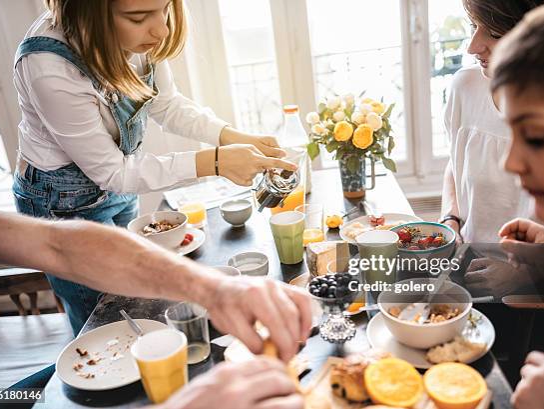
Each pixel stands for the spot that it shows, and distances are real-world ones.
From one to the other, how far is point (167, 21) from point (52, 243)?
86 centimetres

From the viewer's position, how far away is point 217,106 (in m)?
2.81

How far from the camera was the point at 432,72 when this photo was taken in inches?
107

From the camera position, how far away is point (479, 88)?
168 centimetres

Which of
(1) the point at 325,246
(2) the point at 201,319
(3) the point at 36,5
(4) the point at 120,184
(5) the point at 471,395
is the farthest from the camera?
(3) the point at 36,5

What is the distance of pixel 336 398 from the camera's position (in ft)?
2.96

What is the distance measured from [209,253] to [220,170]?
247 mm

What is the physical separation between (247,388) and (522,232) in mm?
929

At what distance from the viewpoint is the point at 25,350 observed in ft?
5.86

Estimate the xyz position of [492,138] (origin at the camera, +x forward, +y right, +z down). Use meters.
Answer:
(1.62, 0.67, -0.20)

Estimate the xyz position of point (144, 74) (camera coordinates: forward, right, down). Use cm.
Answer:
(182, -43, -44)

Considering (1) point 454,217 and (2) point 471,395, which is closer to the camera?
(2) point 471,395

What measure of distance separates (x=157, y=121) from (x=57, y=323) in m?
0.82

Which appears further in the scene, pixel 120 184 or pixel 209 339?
pixel 120 184

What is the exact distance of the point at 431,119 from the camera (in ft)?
9.19

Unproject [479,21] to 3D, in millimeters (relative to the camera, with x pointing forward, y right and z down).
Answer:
(1325, 514, -452)

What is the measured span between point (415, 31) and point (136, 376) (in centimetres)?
220

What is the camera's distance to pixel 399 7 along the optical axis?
2.61m

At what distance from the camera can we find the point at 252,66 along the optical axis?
110 inches

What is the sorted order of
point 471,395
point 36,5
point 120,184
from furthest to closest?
point 36,5 → point 120,184 → point 471,395

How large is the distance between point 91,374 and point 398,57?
2239 millimetres

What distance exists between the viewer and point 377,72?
2.80 meters
